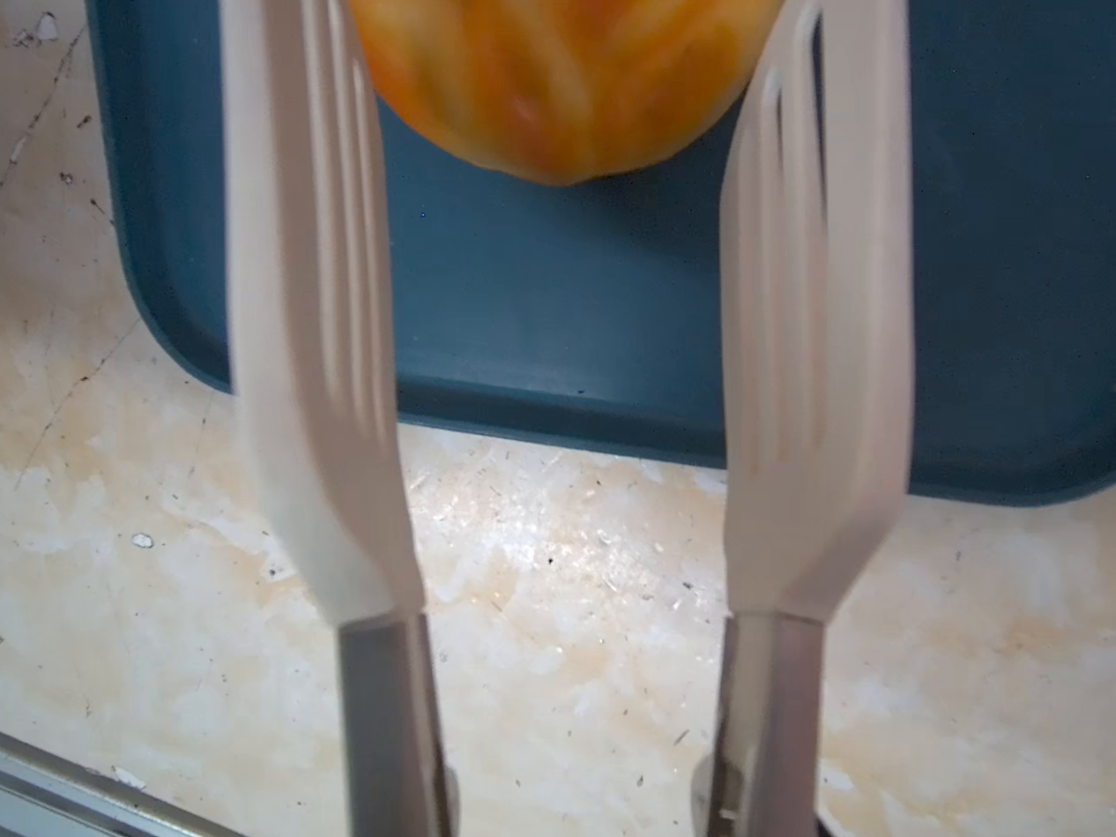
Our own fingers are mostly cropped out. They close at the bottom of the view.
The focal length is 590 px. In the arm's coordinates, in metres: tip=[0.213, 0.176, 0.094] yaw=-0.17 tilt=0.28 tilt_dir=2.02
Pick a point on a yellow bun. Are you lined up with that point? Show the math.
Yellow bun: pixel (564, 80)
Where the gripper would land: (625, 578)
Offset right in the picture ≈ -0.010 m
Offset up in the picture ≈ 0.114 m
Picture right, in the arm's axes = (cos(yaw), sin(yaw)) = (cos(-0.17), sin(-0.17)) = (0.986, -0.169)
Picture up, in the arm's axes = (-sin(yaw), cos(yaw)) = (0.169, 0.986)
Move = offset right · picture right + offset up · picture up = -0.010 · (0.986, -0.169) + 0.114 · (0.169, 0.986) = (0.009, 0.114) m
New position = tip + move = (0.213, 0.176) + (0.009, 0.114) = (0.222, 0.290) m
Length of the move = √(0.009² + 0.114²) = 0.114 m
Lined up (within 0.02 m)? 0.114 ≥ 0.02, so no
